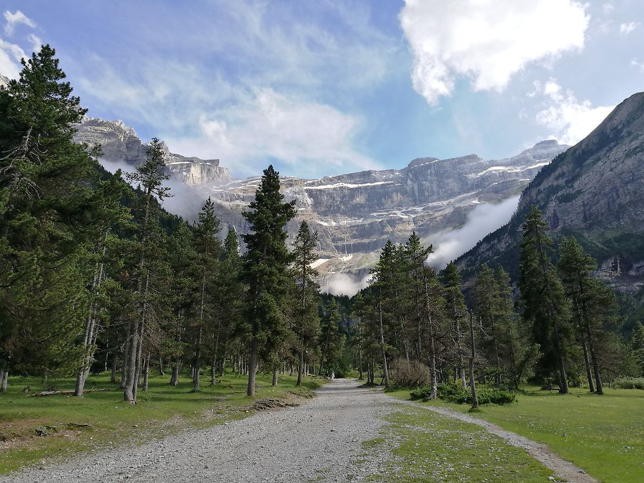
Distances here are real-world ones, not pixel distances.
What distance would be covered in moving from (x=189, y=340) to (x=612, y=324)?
5131 centimetres

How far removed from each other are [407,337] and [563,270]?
21.1m

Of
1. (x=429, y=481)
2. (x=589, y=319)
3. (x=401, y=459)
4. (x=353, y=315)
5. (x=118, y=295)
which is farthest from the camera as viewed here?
(x=353, y=315)

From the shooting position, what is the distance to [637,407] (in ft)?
82.3

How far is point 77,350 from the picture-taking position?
16125mm

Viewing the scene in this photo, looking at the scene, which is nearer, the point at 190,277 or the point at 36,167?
the point at 36,167

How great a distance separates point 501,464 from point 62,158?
68.7ft

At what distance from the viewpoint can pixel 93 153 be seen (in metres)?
18.4

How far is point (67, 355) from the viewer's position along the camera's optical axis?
1563 cm

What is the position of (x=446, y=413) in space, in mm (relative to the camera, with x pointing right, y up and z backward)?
(8864, -12208, -25031)

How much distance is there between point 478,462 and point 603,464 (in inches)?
150

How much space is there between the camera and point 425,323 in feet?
124

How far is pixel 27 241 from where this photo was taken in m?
15.3

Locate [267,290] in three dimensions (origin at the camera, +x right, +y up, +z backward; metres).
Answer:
(-5.13, -4.65, -33.19)

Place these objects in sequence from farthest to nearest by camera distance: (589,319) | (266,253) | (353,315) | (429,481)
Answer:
1. (353,315)
2. (589,319)
3. (266,253)
4. (429,481)

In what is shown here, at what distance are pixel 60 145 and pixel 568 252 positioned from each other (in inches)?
2000

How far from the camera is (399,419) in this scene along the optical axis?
71.8ft

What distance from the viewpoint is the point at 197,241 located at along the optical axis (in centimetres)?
3938

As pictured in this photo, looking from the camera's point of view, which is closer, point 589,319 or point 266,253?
point 266,253

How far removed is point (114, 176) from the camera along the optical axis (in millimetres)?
16094

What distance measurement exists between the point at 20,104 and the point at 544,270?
4878 cm

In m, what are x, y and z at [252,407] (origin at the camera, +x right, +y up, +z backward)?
(-5.45, -12.99, -27.45)

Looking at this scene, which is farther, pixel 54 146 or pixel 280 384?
pixel 280 384
